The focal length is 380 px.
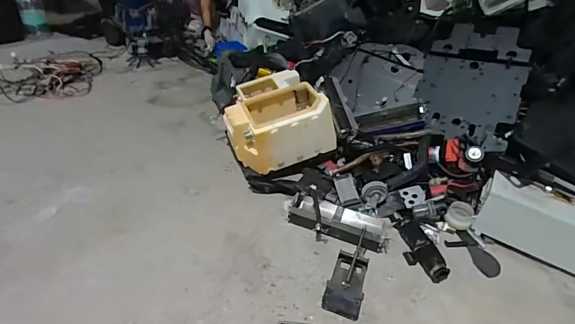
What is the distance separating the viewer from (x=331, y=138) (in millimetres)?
1542

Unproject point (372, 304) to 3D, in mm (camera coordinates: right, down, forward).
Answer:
(252, 423, 1115)

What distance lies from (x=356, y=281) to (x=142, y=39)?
2090mm

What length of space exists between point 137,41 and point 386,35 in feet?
5.201

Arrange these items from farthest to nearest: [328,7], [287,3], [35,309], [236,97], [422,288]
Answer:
[287,3]
[328,7]
[236,97]
[422,288]
[35,309]

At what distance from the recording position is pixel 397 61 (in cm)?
178.2

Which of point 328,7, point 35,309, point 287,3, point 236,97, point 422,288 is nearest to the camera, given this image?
point 35,309

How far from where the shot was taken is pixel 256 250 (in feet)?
4.083

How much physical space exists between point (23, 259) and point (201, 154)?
0.758 metres

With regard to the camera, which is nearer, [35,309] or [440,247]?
[35,309]

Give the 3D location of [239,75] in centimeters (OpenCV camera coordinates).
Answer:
(-23.0, -41.2, 179.9)

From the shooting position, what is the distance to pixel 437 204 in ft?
4.530

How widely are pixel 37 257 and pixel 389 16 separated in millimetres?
1808

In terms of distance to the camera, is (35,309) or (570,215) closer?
(35,309)

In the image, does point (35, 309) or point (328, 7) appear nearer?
point (35, 309)

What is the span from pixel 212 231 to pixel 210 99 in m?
0.990

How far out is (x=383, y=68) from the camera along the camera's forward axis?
70.31 inches

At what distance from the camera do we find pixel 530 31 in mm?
1623

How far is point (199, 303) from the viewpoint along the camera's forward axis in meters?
1.056

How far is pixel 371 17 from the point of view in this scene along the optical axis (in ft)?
6.584

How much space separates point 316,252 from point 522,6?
1353mm

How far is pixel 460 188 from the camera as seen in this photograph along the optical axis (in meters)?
1.449

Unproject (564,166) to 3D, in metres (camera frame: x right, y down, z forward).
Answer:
(0.976, 0.018, 1.327)
